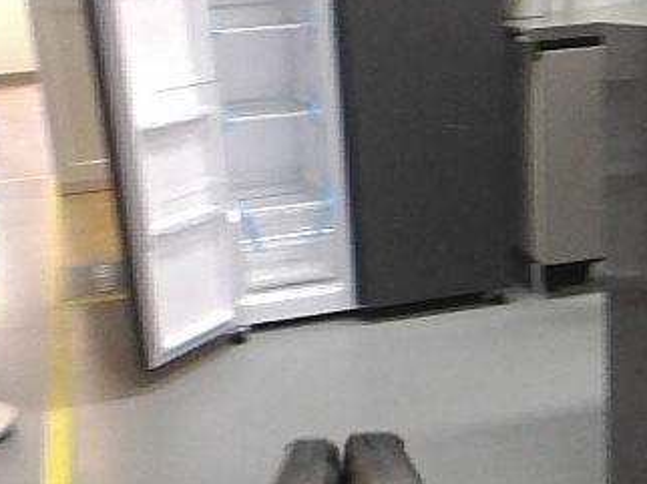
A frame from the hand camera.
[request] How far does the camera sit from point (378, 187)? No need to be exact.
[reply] 112 inches
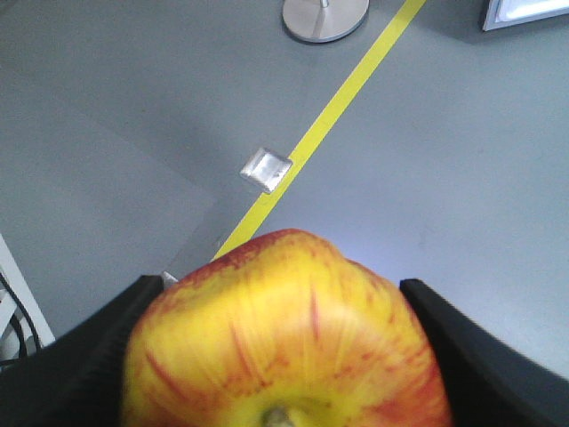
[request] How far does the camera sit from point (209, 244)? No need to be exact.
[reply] 47 inches
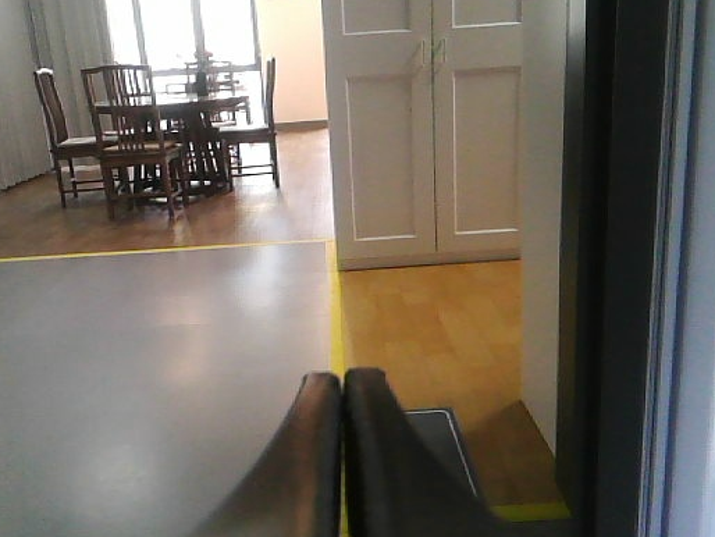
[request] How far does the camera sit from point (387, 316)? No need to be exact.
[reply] 114 inches
